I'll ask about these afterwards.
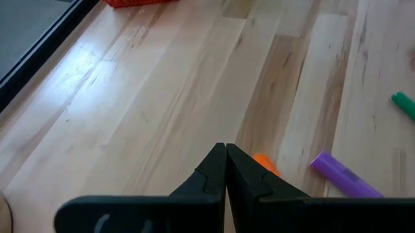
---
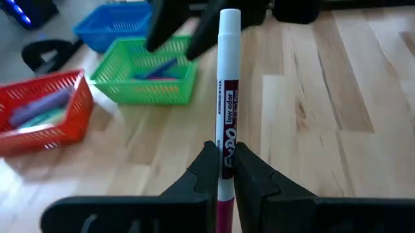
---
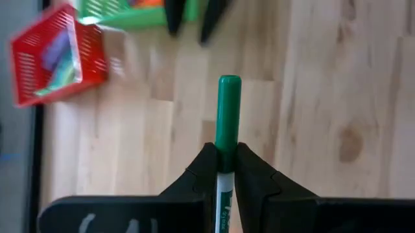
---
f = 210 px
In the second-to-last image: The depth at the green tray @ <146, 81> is 0.28 metres.
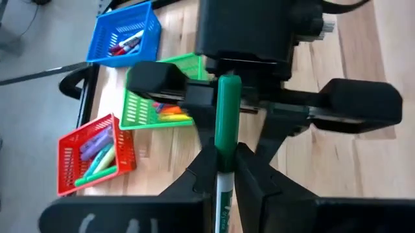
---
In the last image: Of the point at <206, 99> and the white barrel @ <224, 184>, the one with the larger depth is the point at <206, 99>.
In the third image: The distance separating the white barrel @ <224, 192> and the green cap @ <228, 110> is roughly 0.04 metres.
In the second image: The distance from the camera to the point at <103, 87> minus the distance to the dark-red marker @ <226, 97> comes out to 0.21 metres.
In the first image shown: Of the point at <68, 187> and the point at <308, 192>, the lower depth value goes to the point at <308, 192>.
